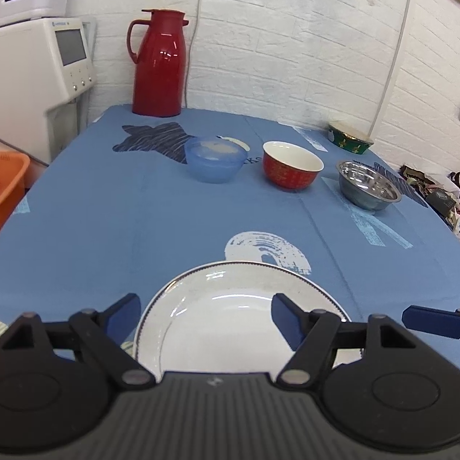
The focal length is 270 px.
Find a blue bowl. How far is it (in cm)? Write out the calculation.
Position in the image: (215, 165)
Edge pixels: (186, 161), (246, 158)
Size in pixels = sqrt((246 - 186)^2 + (161 - 158)^2) = 60 px
Physical size: about 9.3 cm
Depth = focal length * physical size / size in pixels = 270 * 9.3 / 60 = 41.9 cm
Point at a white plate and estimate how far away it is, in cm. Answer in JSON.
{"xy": [209, 321], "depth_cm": 21.6}
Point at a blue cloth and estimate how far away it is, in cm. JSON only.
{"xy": [110, 224], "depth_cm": 30.5}
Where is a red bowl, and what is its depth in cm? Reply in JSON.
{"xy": [286, 171], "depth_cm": 40.2}
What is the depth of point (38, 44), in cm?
37.6
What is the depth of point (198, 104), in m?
0.75
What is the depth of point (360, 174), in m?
0.49
